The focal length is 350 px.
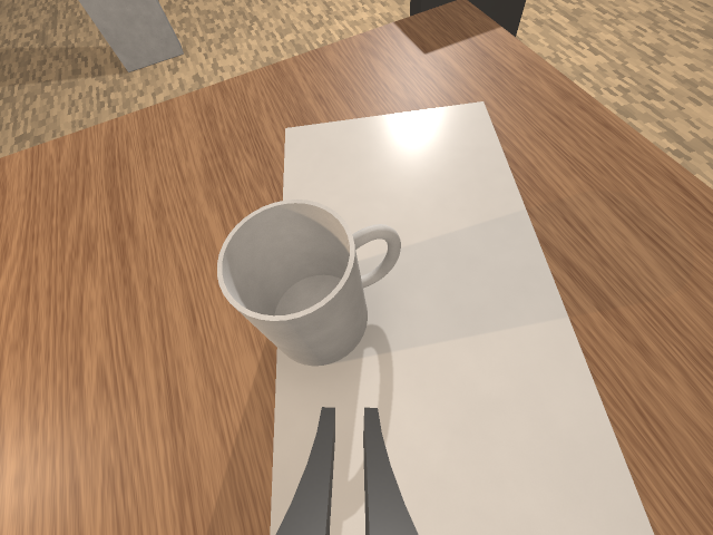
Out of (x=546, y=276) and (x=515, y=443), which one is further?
(x=546, y=276)

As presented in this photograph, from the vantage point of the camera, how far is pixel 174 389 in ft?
0.926

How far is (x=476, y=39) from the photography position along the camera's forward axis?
471mm

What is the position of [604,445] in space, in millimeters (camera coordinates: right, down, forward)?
(167, 120, 234)

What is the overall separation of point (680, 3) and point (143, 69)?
278.6cm

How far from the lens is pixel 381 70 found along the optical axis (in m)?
0.459

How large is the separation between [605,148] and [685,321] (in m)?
0.187

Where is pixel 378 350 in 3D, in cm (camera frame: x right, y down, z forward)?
(1.8, 6.7, 28.0)

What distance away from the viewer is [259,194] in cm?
37.5

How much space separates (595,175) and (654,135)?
1.398 m

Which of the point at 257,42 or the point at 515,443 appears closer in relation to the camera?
the point at 515,443

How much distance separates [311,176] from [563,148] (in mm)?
268

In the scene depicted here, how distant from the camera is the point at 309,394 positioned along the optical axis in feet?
0.882

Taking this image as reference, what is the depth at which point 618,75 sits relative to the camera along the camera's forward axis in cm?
150.7

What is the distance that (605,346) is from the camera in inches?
10.44

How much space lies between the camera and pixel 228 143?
42.0cm

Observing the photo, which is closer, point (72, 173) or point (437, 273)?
point (437, 273)
